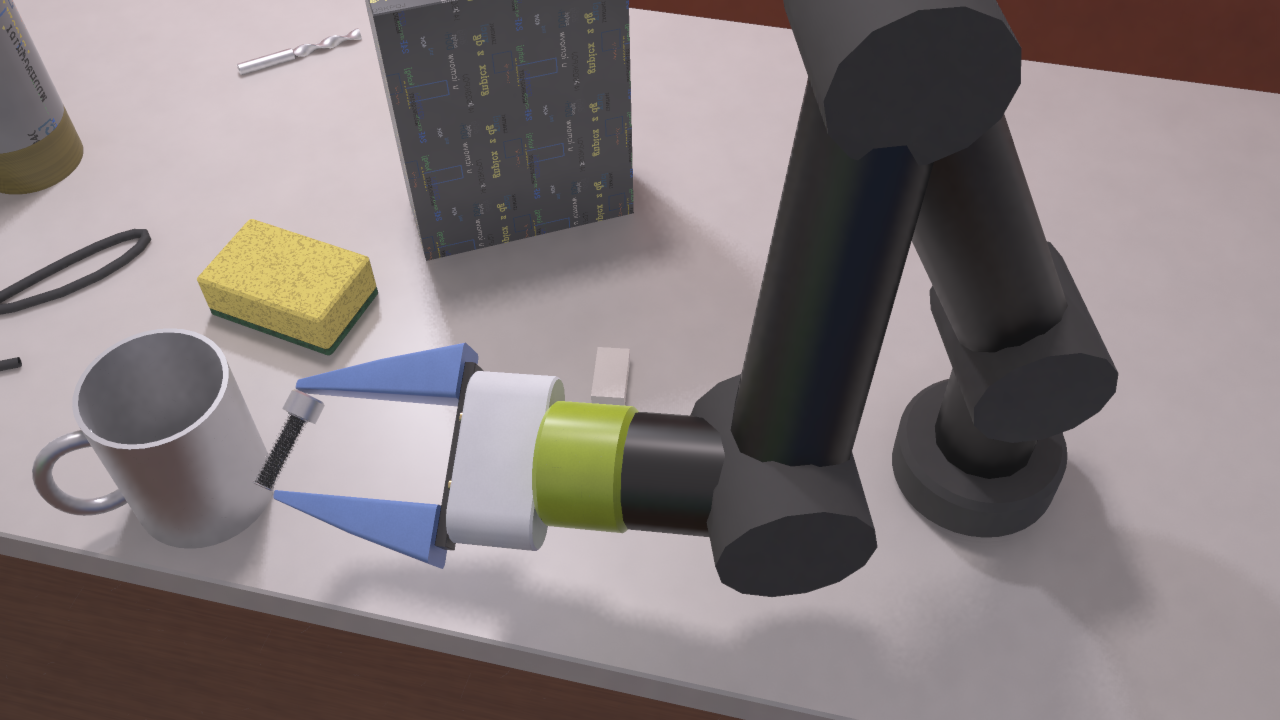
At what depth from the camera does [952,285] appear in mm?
568

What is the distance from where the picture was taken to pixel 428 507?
59.0 centimetres

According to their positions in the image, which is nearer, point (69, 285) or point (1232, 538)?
point (1232, 538)

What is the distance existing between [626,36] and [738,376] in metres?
0.289

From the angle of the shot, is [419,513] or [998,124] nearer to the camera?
[998,124]

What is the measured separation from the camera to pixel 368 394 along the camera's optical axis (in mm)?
623

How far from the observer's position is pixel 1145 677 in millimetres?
656

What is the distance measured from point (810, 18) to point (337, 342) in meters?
0.449

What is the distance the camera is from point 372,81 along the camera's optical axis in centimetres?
98.1

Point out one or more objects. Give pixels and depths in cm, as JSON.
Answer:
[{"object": "mug", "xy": [176, 471], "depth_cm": 65.4}, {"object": "sponge", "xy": [289, 286], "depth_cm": 79.3}]

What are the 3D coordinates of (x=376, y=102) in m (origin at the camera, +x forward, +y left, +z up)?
(0.965, 0.209, 0.205)

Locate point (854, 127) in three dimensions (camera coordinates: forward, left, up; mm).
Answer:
(457, -81, 87)

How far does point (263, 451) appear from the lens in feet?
2.370

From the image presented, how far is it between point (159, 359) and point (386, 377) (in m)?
0.169

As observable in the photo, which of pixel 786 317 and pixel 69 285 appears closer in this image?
pixel 786 317

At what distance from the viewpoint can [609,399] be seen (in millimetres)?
766

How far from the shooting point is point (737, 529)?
53.0 cm

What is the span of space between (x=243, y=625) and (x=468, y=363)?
1.079m
